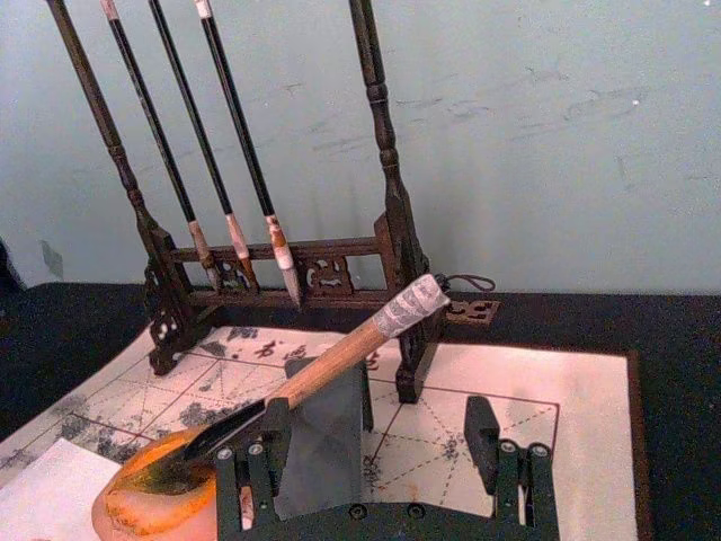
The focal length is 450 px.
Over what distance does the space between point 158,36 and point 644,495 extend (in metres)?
0.551

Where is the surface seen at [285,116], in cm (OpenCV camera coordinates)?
(-7.1, -15.2, 43.6)

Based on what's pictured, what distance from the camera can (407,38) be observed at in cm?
35.2

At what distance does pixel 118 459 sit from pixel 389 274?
0.248 m

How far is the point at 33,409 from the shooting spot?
0.428m

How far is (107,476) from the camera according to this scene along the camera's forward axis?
1.050 feet

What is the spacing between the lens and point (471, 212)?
1.311 feet

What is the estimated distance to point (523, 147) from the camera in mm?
355

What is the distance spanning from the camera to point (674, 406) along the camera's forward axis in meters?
0.260

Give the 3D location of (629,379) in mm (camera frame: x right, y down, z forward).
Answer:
(173, 69, 280)

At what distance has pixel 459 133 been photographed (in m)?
0.371

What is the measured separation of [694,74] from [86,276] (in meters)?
0.850

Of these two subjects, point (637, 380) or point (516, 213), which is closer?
point (637, 380)

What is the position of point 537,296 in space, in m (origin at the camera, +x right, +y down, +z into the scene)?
(0.160, 0.023, 0.394)

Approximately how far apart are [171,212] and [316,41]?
0.309m

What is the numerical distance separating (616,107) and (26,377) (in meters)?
0.634

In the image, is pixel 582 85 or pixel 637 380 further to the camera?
pixel 582 85

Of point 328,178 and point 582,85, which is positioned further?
point 328,178

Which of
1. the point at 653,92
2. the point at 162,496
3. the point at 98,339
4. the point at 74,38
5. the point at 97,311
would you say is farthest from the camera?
the point at 97,311

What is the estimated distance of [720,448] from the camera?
0.759 feet

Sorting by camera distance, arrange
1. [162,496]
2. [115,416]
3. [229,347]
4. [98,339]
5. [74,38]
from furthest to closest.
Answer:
[98,339], [229,347], [115,416], [74,38], [162,496]

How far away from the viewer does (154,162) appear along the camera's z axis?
0.551 meters

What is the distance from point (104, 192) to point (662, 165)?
26.13 inches
